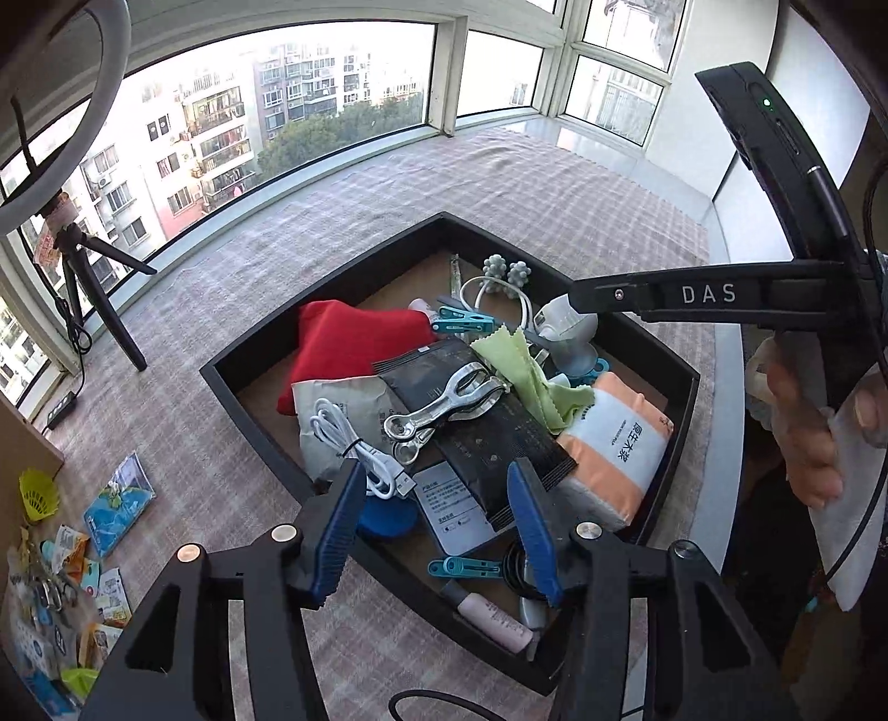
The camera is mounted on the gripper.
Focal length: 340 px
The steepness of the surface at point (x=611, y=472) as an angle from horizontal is 6 deg.
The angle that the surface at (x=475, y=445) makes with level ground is 8 deg.
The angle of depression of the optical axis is 54 deg.
